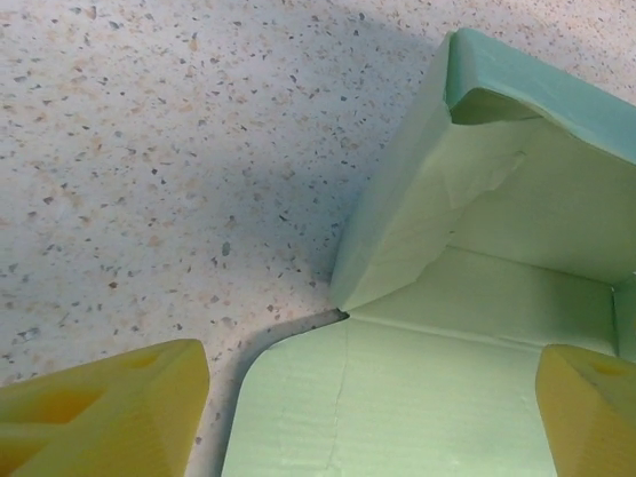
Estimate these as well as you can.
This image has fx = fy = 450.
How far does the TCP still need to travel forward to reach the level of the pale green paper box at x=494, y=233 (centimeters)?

about 10.6 cm

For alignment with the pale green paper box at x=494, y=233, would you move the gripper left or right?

right

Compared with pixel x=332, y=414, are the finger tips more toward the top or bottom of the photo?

top

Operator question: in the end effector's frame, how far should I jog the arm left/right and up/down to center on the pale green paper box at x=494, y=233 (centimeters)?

right: 5.5 cm; down: 3.1 cm

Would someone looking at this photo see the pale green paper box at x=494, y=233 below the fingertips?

no

